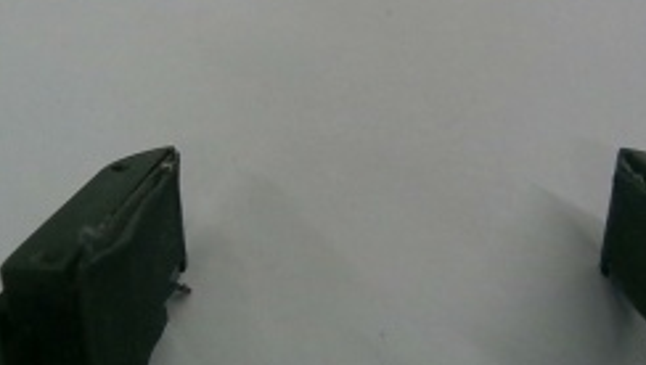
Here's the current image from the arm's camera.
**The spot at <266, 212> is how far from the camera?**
0.112 metres

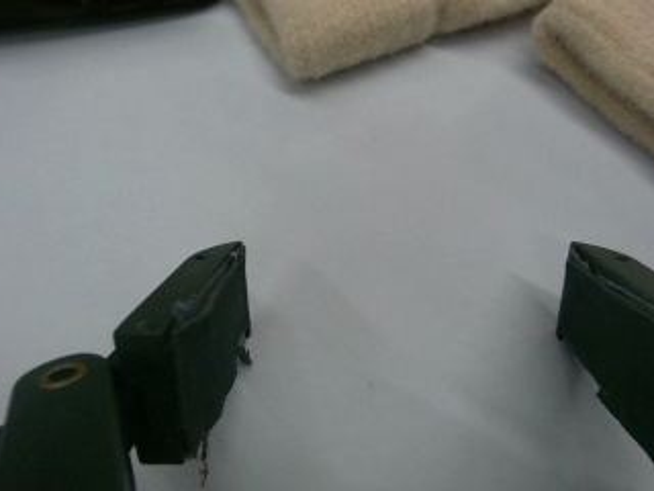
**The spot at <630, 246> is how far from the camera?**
0.111 metres

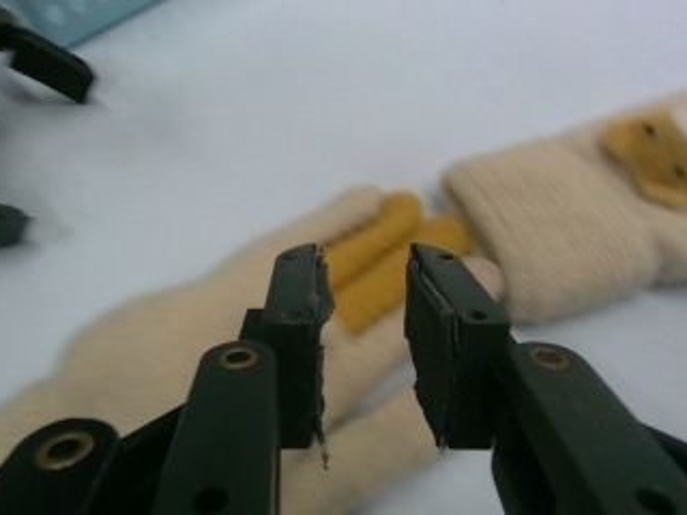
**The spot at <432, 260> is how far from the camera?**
0.094 metres

